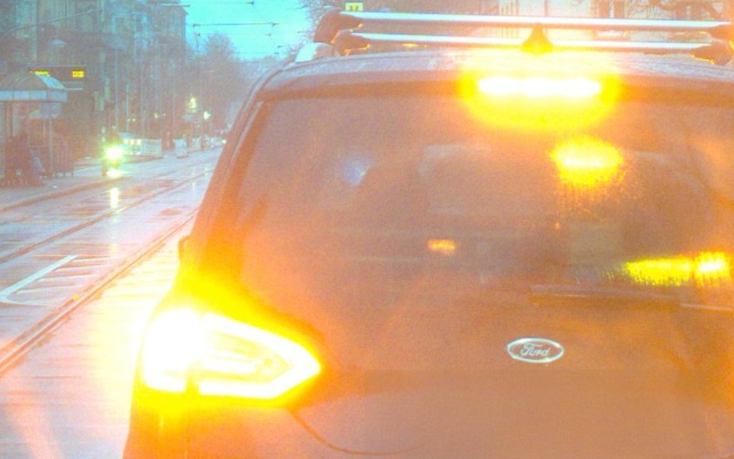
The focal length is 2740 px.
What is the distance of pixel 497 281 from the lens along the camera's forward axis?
18.3 ft

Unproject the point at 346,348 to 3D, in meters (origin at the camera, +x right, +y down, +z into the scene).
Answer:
(-0.04, 0.24, 5.62)

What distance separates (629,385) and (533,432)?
21cm

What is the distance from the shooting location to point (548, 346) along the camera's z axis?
5537mm

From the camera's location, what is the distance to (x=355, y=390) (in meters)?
5.61

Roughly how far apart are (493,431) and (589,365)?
23 cm

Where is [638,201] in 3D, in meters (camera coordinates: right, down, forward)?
(0.55, -0.05, 5.50)

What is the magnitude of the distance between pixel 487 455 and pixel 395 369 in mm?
252

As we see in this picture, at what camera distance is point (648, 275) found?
5511mm

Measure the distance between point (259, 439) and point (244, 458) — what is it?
99 mm

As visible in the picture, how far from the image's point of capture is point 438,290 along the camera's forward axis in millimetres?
5562

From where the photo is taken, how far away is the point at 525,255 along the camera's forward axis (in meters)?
5.55

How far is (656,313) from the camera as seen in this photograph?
5504mm

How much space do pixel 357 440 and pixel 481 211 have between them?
0.53m

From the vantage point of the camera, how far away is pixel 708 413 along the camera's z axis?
5.50 meters

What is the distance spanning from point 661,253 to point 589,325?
0.21m

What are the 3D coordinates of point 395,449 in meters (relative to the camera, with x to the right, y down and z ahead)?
(0.06, 0.44, 5.53)

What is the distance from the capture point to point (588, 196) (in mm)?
5536
